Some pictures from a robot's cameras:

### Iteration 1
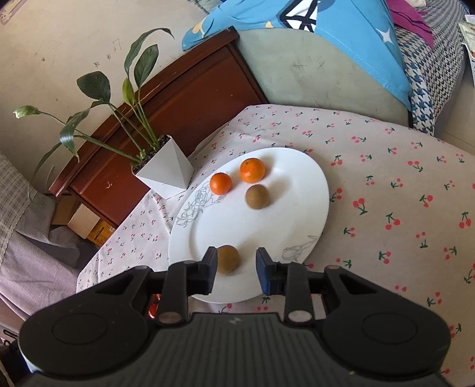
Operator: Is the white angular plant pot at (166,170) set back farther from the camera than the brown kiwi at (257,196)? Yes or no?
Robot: Yes.
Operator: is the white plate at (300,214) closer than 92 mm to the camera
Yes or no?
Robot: No.
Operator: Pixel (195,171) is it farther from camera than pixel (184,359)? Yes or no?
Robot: Yes.
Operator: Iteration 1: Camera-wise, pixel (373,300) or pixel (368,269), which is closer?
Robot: Pixel (373,300), by the look of it.
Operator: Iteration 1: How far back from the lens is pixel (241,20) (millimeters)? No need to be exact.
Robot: The depth is 310 mm.

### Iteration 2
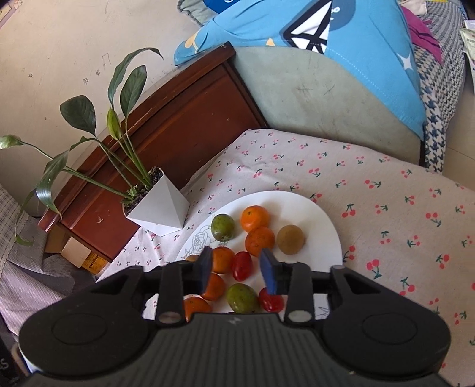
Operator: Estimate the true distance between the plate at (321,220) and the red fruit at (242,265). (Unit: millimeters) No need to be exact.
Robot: Estimated: 90 mm.
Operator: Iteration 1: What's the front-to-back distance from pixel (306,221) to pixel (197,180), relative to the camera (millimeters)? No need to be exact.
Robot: Around 183 mm, I think.
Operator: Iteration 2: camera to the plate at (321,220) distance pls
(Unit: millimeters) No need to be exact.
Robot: About 202 mm.
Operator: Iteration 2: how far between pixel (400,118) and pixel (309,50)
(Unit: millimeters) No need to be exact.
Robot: Looks like 140 mm.
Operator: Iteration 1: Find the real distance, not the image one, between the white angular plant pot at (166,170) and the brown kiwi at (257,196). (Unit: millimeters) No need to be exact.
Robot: 181 mm or so.
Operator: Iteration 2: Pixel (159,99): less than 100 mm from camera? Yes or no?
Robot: No.
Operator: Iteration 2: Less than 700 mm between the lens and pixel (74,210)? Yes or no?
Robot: Yes.
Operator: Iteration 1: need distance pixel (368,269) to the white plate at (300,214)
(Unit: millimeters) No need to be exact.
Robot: They're about 84 mm apart.
